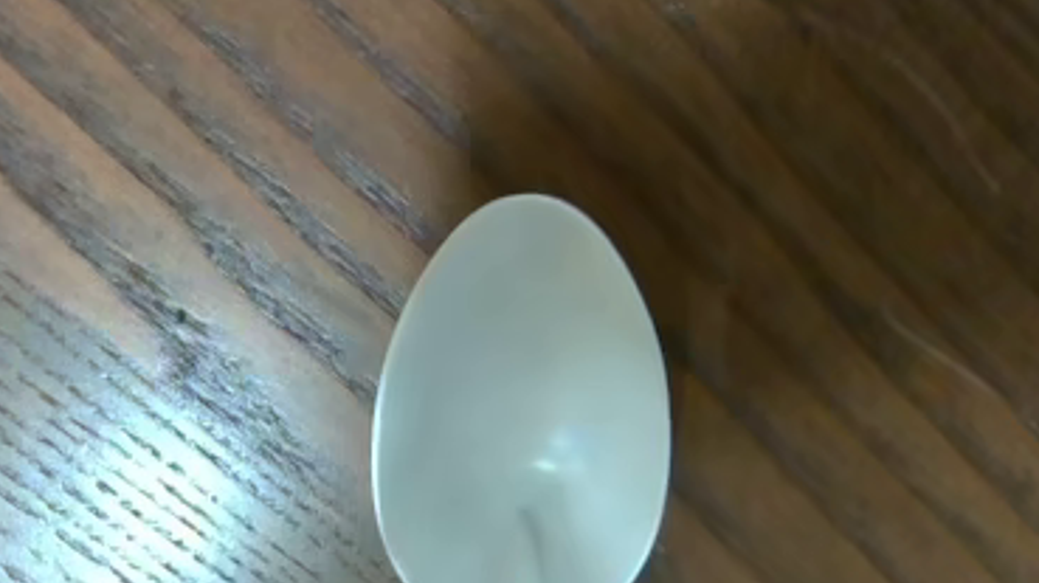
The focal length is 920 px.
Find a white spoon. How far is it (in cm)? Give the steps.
Pixel: (525, 454)
Opposite edges: (384, 543), (651, 543)
Size in the image = 651 - 384 = 267 px
Actual size ≈ 3.5 cm
Depth = focal length × actual size / size in the image = 920 × 3.5 / 267 = 12.1 cm
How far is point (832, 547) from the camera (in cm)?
13.1
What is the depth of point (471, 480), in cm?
11.7
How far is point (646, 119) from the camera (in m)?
0.116
